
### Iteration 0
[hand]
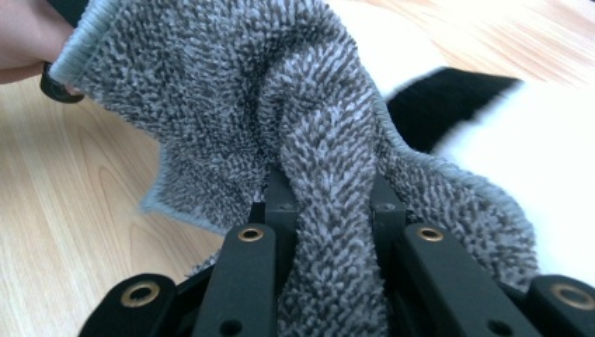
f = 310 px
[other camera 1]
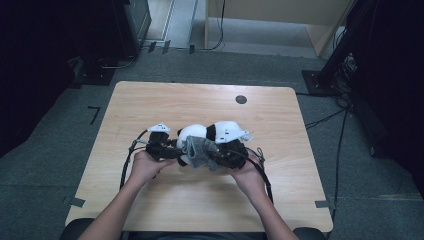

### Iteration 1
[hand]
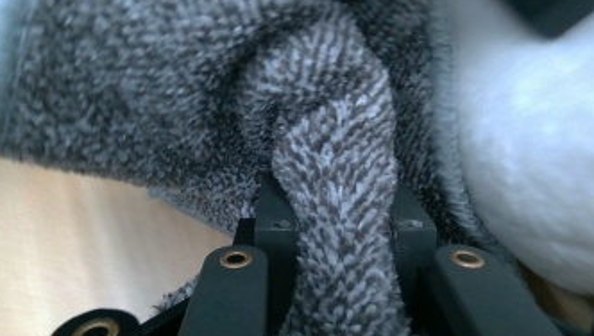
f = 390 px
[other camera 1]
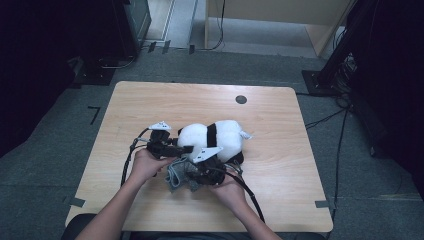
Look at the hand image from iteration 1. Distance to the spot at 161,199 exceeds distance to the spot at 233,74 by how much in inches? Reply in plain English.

Relative to the spot at 233,74, the spot at 161,199 is further back by 2.7 in.

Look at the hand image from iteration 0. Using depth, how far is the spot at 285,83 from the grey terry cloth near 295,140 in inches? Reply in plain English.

The spot at 285,83 and the grey terry cloth near 295,140 sit about 0.7 in from each other.

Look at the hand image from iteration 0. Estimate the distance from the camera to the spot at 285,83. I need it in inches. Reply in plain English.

The distance from the camera to the spot at 285,83 is 3.4 in.

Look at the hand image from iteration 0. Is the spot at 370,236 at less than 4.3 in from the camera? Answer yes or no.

Yes.

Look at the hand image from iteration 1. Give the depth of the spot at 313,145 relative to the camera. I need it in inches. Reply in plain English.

The distance between the lens and the spot at 313,145 is 3.4 in.

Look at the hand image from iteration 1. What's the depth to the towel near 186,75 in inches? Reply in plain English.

The range from the camera to the towel near 186,75 is 3.6 in.

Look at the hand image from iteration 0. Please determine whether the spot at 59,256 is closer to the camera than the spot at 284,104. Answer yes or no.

No.

